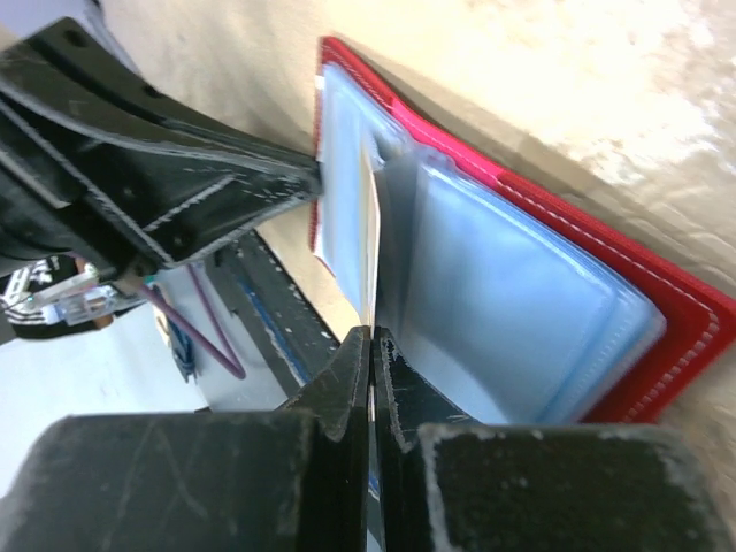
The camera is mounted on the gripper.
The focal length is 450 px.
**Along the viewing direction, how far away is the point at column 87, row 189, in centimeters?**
18.2

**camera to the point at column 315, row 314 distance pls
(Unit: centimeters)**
26.6

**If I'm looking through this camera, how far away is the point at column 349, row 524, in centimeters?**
6.4

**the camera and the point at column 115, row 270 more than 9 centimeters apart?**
yes

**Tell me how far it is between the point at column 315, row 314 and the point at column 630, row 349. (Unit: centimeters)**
19.3

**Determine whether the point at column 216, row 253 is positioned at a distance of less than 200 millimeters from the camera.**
no

